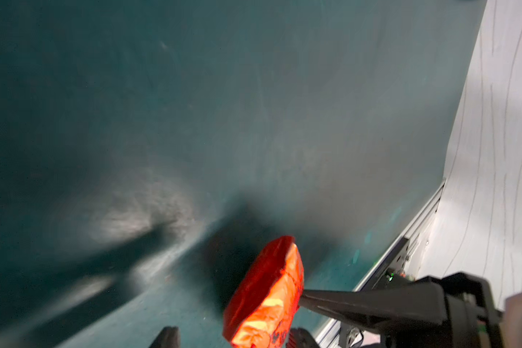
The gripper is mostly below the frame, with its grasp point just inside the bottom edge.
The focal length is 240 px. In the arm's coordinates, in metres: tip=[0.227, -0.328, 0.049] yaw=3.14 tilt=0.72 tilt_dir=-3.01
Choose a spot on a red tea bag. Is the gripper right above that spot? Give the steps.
Red tea bag: pixel (262, 309)
Going straight down, the gripper lands at: (185, 289)
Gap right in the image ≈ 0.025 m
Gap up in the image ≈ -0.006 m
Image right, in the arm's axes = (cos(yaw), sin(yaw)) = (cos(3.14), sin(3.14)) = (-1.000, 0.002)
Image up, in the arm's axes = (-sin(yaw), cos(yaw)) = (-0.002, -1.000)
Move = gap right × image right + gap up × image up = 0.025 × (-1.000, 0.002) + (-0.006) × (-0.002, -1.000) = (-0.025, 0.006) m
New position = tip + move = (0.227, -0.328) + (-0.025, 0.006) = (0.202, -0.322) m
Length of the move = √((-0.025)² + 0.006²) = 0.026 m
Lined up (within 0.02 m)? 0.026 ≥ 0.02, so no
